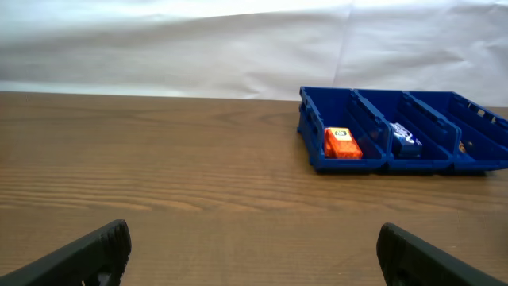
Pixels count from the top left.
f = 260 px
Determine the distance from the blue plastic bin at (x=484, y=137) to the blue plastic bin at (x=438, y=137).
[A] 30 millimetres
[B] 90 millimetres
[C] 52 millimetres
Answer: B
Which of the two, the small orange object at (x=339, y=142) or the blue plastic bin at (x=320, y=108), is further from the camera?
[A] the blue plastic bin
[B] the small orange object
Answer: A
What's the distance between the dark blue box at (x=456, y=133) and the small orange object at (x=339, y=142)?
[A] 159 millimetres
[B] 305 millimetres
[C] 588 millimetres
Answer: A
